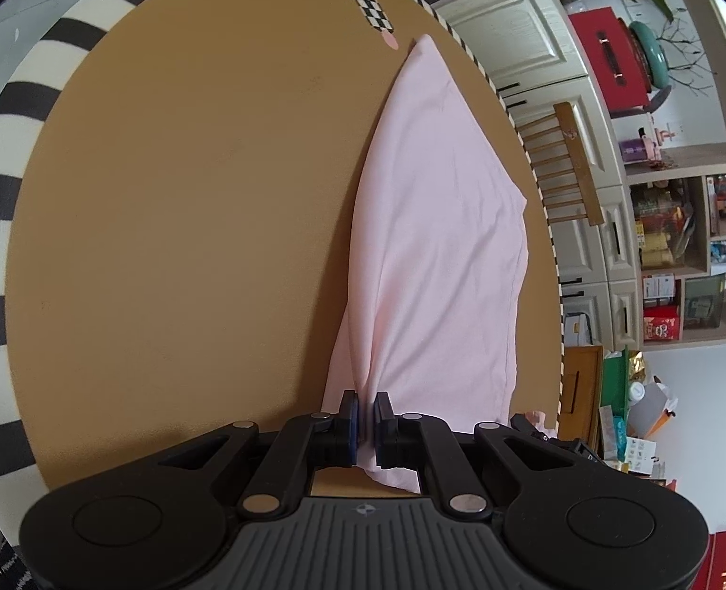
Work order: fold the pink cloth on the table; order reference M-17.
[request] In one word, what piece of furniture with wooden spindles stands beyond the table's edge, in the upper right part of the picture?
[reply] Chair
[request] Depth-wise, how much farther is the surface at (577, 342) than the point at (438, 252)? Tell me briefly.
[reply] Estimated 926 mm.
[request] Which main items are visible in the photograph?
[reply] A pink cloth, a round brown table, a black gripper, a wooden chair, white cabinets and shelves of assorted goods are visible.
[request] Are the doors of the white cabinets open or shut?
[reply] They are shut.
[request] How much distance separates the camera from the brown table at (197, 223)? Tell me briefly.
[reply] Around 136 mm.
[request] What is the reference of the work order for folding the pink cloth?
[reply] M-17
